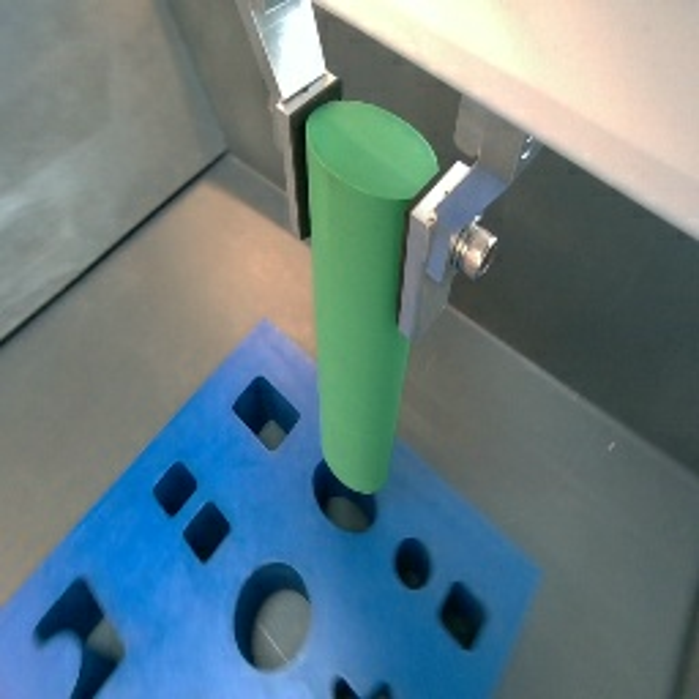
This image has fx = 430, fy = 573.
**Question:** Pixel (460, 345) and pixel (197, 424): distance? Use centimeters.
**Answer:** 22.3 cm

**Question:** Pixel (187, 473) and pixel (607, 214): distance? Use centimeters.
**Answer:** 31.0 cm

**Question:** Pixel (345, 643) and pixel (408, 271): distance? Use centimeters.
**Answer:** 17.3 cm

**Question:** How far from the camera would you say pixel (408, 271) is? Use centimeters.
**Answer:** 12.2 cm

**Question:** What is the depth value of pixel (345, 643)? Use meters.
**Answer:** 0.228 m

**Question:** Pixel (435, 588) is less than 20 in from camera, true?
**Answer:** yes

